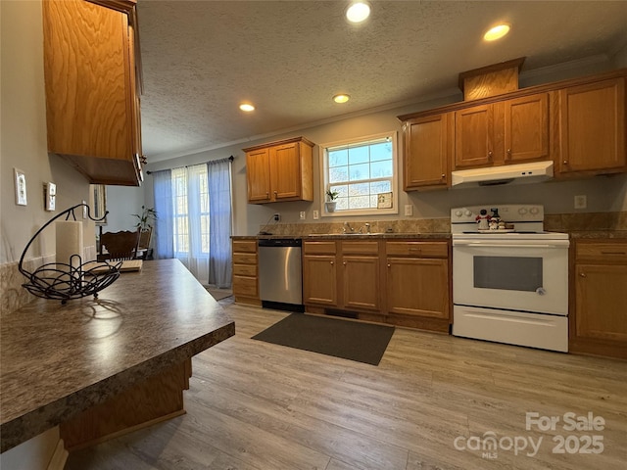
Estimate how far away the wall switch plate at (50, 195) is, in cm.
104.7
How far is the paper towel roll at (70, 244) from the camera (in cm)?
98.0
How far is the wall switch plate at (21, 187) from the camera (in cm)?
81.9
